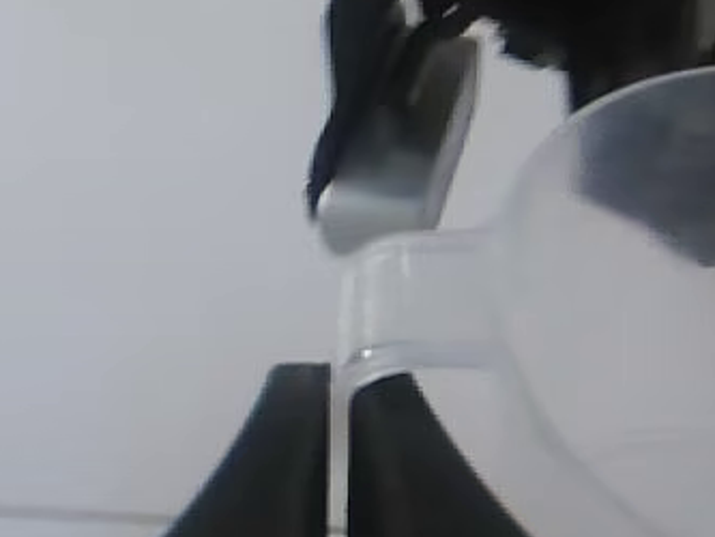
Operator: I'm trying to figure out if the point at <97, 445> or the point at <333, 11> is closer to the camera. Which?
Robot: the point at <333, 11>
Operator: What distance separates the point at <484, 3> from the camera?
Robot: 20.5 cm
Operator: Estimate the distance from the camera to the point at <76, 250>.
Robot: 58.7 cm
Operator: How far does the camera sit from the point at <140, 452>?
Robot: 53.7 cm
